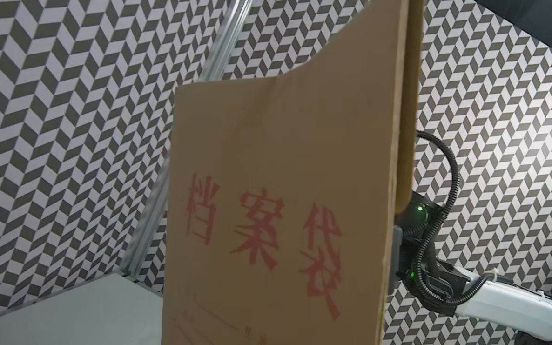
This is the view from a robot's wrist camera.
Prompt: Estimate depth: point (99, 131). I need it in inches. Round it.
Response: around 26 inches

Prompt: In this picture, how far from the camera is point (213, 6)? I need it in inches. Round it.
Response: around 30 inches

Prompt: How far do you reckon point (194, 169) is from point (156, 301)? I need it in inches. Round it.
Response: around 28 inches

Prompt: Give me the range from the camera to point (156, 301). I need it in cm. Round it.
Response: around 78 centimetres

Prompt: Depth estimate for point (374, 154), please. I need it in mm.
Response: around 84 millimetres

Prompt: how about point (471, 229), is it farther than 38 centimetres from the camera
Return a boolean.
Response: true

